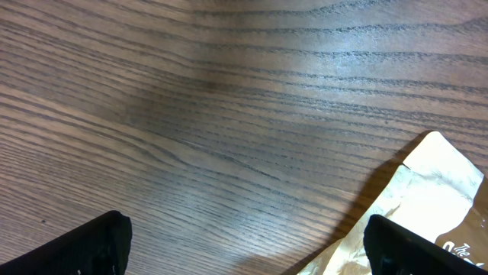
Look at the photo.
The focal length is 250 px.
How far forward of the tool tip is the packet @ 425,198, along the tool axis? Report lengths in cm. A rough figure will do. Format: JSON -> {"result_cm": 5}
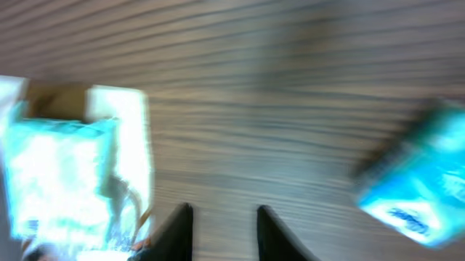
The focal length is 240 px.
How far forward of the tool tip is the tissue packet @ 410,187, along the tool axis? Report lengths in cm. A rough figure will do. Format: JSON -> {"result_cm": 3}
